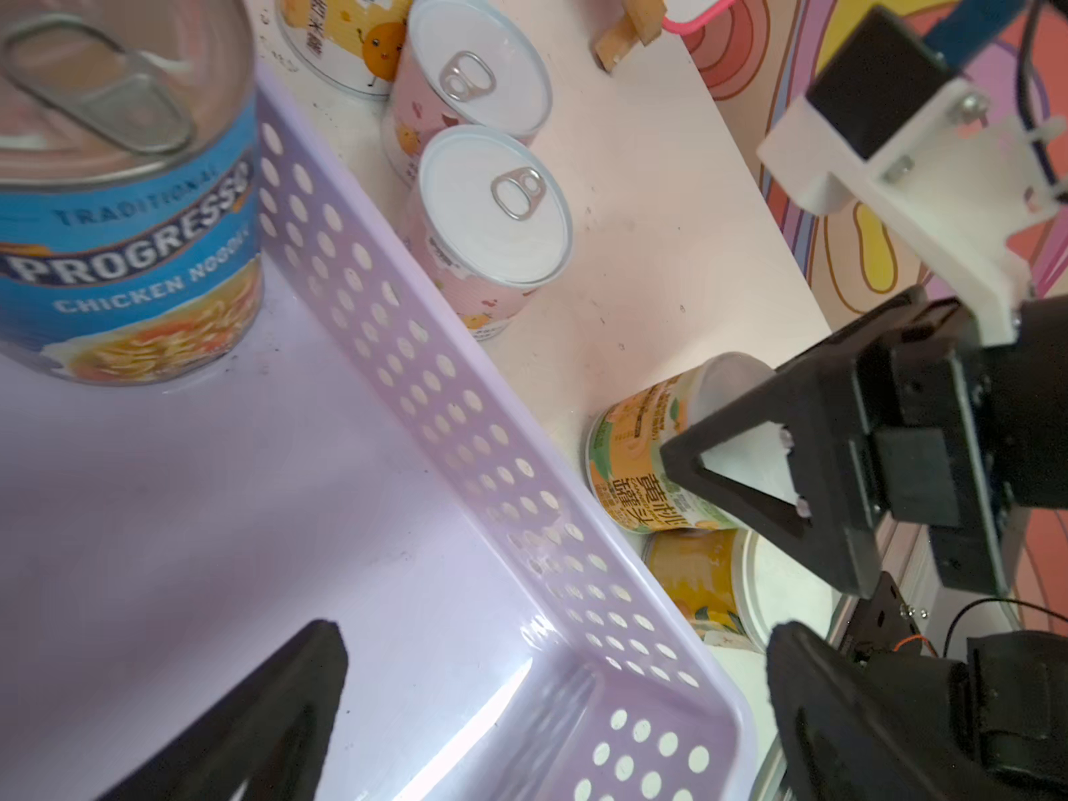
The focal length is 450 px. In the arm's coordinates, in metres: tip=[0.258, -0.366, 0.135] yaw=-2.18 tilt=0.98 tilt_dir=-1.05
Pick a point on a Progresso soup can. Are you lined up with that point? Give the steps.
Progresso soup can: pixel (87, 140)
Going straight down, the gripper lands at: (403, 615)
Gap right in the image ≈ -0.099 m
Gap up in the image ≈ 0.086 m
Image right, in the arm's axes = (cos(yaw), sin(yaw)) = (cos(-2.18), sin(-2.18)) = (-0.572, -0.820)
Image up, in the arm's axes = (-sin(yaw), cos(yaw)) = (0.820, -0.572)
Move = gap right × image right + gap up × image up = -0.099 × (-0.572, -0.820) + 0.086 × (0.820, -0.572) = (0.127, 0.032) m
Target = tip + move = (0.258, -0.366) + (0.127, 0.032) = (0.385, -0.334) m
Length of the move = √(0.127² + 0.032²) = 0.131 m
Lined up (within 0.02 m)? 0.131 ≥ 0.02, so no
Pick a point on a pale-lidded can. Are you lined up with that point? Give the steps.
Pale-lidded can: pixel (487, 226)
Going straight down, the gripper lands at: (403, 615)
Gap right in the image ≈ 0.001 m
Gap up in the image ≈ 0.145 m
Image right, in the arm's axes = (cos(yaw), sin(yaw)) = (cos(-2.18), sin(-2.18)) = (-0.572, -0.820)
Image up, in the arm's axes = (-sin(yaw), cos(yaw)) = (0.820, -0.572)
Move = gap right × image right + gap up × image up = 0.001 × (-0.572, -0.820) + 0.145 × (0.820, -0.572) = (0.118, -0.084) m
Target = tip + move = (0.258, -0.366) + (0.118, -0.084) = (0.376, -0.450) m
Length of the move = √(0.118² + (-0.084)²) = 0.145 m
Lined up (within 0.02 m)? 0.145 ≥ 0.02, so no
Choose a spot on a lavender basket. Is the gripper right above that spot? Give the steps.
Lavender basket: pixel (340, 479)
Going straight down, the gripper lands at: (403, 615)
Gap right in the image ≈ -0.033 m
Gap up in the image ≈ 0.050 m
Image right, in the arm's axes = (cos(yaw), sin(yaw)) = (cos(-2.18), sin(-2.18)) = (-0.572, -0.820)
Image up, in the arm's axes = (-sin(yaw), cos(yaw)) = (0.820, -0.572)
Move = gap right × image right + gap up × image up = -0.033 × (-0.572, -0.820) + 0.050 × (0.820, -0.572) = (0.060, -0.002) m
Target = tip + move = (0.258, -0.366) + (0.060, -0.002) = (0.318, -0.368) m
Length of the move = √(0.060² + (-0.002)²) = 0.060 m
Lined up (within 0.02 m)? 0.060 ≥ 0.02, so no
